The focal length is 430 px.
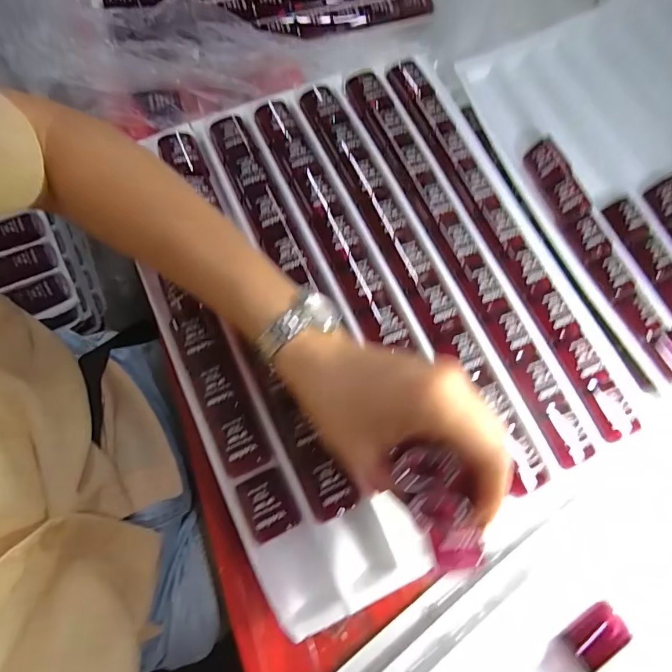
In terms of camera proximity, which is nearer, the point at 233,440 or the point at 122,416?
the point at 233,440

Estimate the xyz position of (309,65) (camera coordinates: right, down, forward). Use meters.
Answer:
(-0.026, -0.286, 0.477)

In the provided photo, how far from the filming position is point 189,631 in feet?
1.261

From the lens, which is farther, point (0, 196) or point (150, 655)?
point (150, 655)

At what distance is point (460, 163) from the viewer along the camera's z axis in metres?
0.367

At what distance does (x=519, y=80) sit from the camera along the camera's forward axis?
47.8 centimetres

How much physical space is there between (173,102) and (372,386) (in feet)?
1.399

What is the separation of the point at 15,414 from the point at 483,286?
12.80 inches

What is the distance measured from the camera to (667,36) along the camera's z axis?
0.472 meters

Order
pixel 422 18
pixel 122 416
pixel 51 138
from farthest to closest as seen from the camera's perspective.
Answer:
1. pixel 422 18
2. pixel 122 416
3. pixel 51 138

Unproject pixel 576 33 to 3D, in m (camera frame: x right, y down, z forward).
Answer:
(0.260, -0.325, 0.471)

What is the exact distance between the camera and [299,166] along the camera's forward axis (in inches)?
14.17

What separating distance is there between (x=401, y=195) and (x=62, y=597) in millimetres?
371

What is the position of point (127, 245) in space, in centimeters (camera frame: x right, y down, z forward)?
(-12.5, -5.4, 27.1)

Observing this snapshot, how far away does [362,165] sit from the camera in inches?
14.19

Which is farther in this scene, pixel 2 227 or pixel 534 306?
pixel 2 227

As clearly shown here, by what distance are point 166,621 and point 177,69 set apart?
1.735ft

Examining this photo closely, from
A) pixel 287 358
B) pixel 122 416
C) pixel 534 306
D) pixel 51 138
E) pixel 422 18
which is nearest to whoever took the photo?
pixel 287 358

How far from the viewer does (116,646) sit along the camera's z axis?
0.993 feet

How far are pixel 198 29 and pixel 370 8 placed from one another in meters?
0.205

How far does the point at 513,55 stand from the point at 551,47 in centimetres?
4.1

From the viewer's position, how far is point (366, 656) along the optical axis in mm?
316

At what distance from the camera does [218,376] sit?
30.3cm
